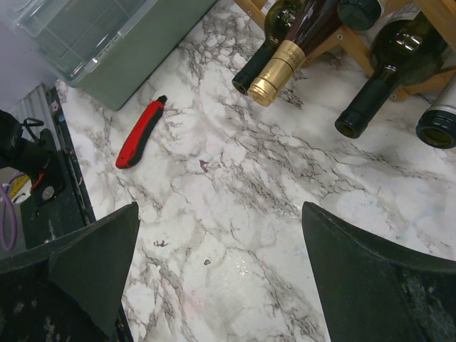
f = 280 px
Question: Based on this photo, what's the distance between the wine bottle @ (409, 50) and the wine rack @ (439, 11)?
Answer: 4.3 cm

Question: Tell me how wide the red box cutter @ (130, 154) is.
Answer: 3.1 cm

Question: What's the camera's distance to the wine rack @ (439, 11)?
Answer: 23.6 cm

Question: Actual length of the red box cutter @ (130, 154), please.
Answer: 14.7 cm

